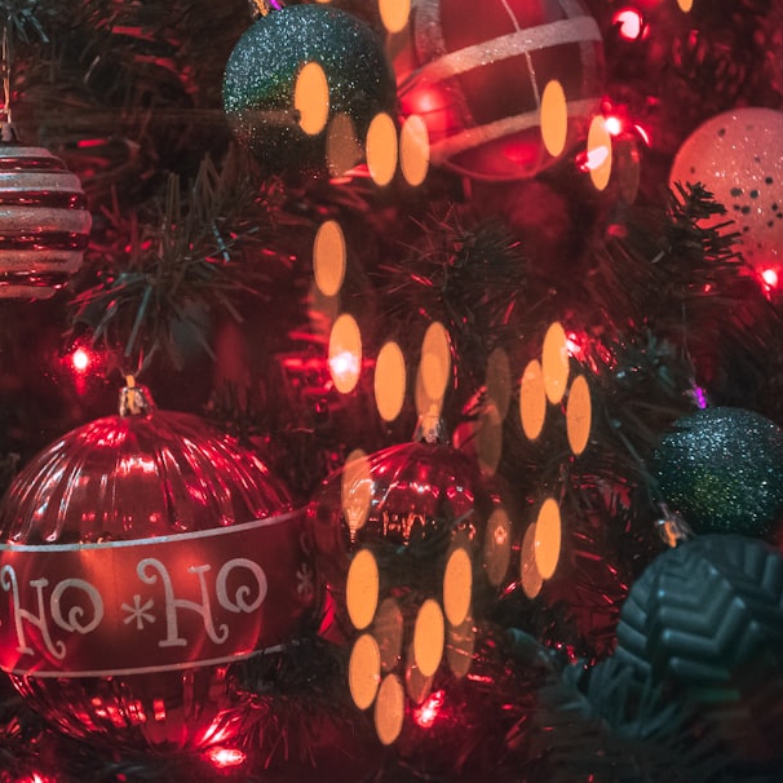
Operator: Which is the far one, the white glitter ball ornament at [764, 181] or the green bauble at [734, 641]?
Robot: The white glitter ball ornament
